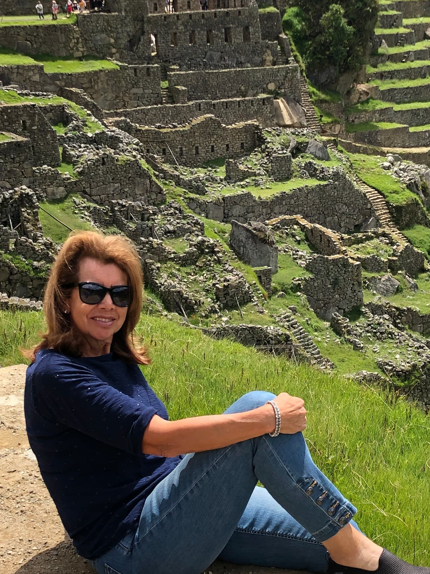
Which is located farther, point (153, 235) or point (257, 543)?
point (153, 235)

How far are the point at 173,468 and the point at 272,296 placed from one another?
49.0 ft

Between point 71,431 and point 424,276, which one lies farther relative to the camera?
point 424,276

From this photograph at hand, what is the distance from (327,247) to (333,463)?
15.5 meters

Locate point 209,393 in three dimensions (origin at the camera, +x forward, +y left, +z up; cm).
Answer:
(654, 3, -81)

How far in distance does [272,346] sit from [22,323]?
7.85 m

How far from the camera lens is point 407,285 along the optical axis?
21.9 metres

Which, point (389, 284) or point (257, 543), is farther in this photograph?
point (389, 284)

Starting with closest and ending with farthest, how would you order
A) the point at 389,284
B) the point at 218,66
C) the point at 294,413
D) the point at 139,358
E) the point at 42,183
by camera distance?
1. the point at 294,413
2. the point at 139,358
3. the point at 42,183
4. the point at 389,284
5. the point at 218,66

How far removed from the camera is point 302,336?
17138 millimetres

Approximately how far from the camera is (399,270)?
2223 centimetres

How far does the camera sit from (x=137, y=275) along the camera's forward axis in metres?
3.87

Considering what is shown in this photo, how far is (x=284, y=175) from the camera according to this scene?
937 inches

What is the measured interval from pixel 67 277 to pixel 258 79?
85.6 ft

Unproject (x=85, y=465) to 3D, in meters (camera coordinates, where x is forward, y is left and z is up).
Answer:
(3.59, 0.53, -0.73)

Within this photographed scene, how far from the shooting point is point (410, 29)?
38827 mm

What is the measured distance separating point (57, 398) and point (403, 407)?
16.8 feet

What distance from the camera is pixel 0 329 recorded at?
8.21 meters

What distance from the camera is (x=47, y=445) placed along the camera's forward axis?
3.58m

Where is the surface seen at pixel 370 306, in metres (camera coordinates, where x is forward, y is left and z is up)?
(20.33, -3.76, -0.46)

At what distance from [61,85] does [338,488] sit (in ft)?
68.2

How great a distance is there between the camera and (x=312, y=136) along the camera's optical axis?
27113 millimetres

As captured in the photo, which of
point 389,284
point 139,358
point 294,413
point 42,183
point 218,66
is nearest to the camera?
point 294,413
